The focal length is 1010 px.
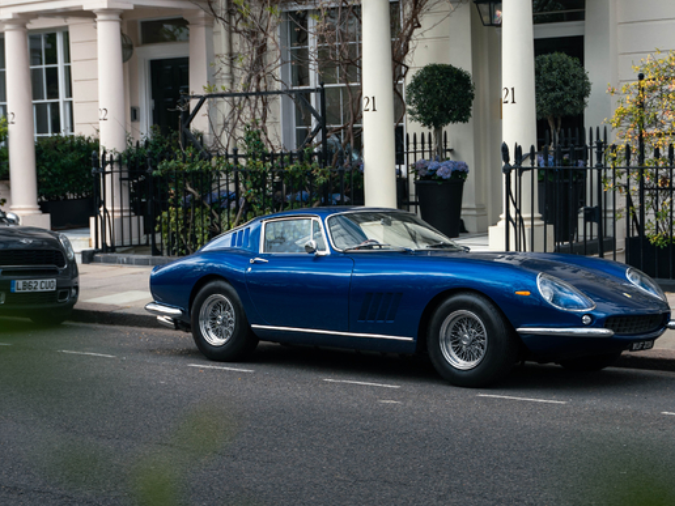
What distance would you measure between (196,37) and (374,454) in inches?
548

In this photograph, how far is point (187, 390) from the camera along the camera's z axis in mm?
7200

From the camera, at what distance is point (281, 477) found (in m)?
4.89

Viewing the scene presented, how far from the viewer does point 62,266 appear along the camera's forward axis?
10601 mm

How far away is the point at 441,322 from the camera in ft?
23.0

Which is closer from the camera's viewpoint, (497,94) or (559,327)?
(559,327)

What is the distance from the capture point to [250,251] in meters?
8.37

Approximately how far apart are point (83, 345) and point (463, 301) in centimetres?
412

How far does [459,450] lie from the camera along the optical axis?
537cm

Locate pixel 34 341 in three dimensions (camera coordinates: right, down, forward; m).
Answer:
(-2.85, 0.84, 9.57)

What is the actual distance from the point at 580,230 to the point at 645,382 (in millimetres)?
7481

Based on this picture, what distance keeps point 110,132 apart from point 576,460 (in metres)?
12.0

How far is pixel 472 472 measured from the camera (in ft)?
16.2

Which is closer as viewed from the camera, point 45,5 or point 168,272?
point 168,272

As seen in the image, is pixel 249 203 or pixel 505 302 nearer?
pixel 505 302

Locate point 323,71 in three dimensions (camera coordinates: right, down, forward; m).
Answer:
(-0.24, -3.14, 17.47)

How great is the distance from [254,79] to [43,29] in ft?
18.7

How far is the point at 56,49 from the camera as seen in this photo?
67.1ft

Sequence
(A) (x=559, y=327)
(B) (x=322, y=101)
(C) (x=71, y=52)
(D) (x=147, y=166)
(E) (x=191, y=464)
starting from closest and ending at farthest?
(E) (x=191, y=464)
(A) (x=559, y=327)
(B) (x=322, y=101)
(D) (x=147, y=166)
(C) (x=71, y=52)

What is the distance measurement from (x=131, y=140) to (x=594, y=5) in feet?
26.4

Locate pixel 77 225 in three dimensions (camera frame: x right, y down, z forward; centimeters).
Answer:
(-504, -53, 1974)

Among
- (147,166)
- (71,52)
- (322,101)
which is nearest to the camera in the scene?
(322,101)

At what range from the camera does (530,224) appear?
12.0 meters
